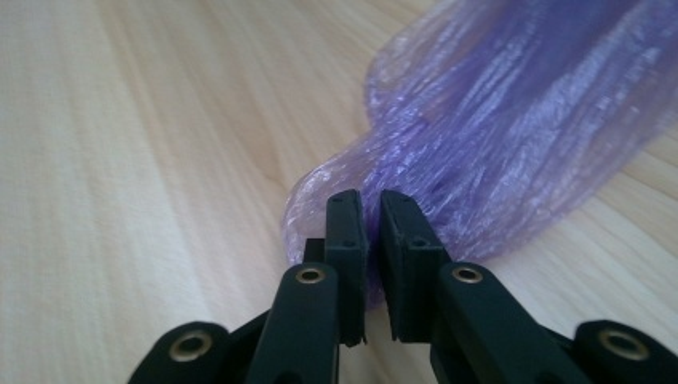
Input: How far does point (x=200, y=143) sit from point (x=106, y=327)? (Unit: cm) Round it. Digits only.
Output: 7
Input: Could you work out the distance between point (x=402, y=162) and point (x=117, y=34)? (Unit: cm) Round it. Digits only.
Output: 17
Input: Say the depth of point (x=419, y=172). (Unit: cm) Round it. Digits only.
Output: 11
Input: Which one is more distant from the lens: point (x=402, y=162) or point (x=117, y=34)?
Output: point (x=117, y=34)
Input: What's the distance from my viewpoint to point (x=600, y=298)? (Unit: cm) Round it. Digits only.
Output: 10
Input: depth check: point (x=106, y=327) beyond point (x=200, y=143)? (Y/N)
Output: N
Input: What's the camera's distance to point (x=39, y=186)? (Unit: cm) Round it. Digits only.
Output: 14
